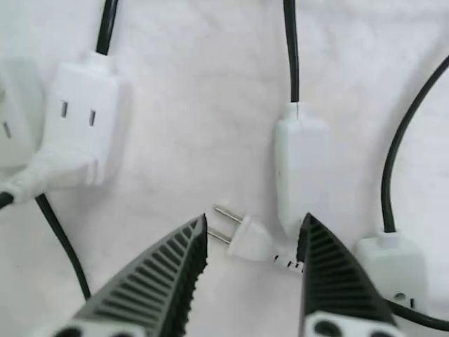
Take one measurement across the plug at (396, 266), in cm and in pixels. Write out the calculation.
Actual span ~ 5.1 cm
Endpoints: (376, 236), (426, 311)
Span in the image = sqrt((426 - 376)**2 + (311 - 236)**2) = 90 px
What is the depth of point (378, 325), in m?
0.07
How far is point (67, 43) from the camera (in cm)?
15.3
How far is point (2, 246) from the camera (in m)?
0.19
